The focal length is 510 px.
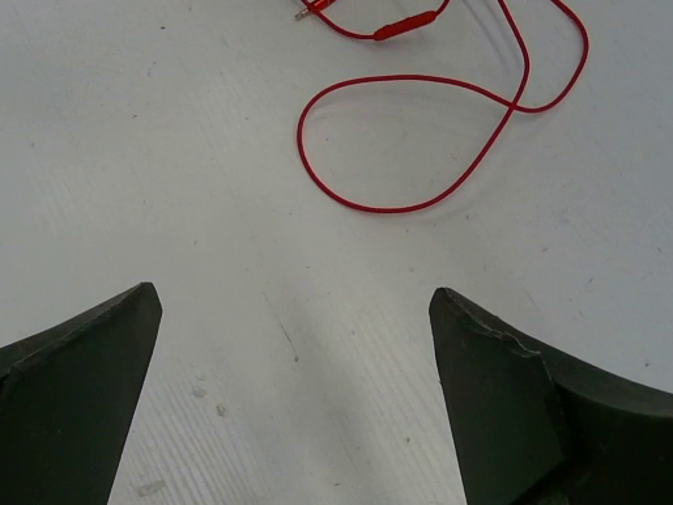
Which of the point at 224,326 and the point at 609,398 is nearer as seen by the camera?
the point at 609,398

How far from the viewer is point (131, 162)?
1.023 feet

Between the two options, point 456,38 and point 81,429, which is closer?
point 81,429

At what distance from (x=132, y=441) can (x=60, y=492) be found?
0.628 feet

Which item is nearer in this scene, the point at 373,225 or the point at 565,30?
the point at 373,225

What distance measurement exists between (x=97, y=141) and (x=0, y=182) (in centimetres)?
6.3

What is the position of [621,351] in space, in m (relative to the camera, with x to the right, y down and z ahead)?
(0.159, 0.055, 0.291)

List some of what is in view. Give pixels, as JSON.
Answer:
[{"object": "cord", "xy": [409, 22]}]

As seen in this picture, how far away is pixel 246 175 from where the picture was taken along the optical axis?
31.2 cm

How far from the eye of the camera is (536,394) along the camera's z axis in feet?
0.271

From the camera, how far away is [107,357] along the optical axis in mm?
112

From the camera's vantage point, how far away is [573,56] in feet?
1.130

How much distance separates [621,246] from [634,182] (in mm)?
44

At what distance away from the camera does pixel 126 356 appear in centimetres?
12.3

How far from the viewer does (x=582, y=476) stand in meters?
0.069

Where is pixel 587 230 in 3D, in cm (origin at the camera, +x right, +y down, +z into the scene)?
(15.0, -1.3, 31.0)

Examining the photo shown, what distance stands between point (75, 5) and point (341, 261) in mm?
260

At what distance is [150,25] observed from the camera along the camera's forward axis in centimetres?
34.1
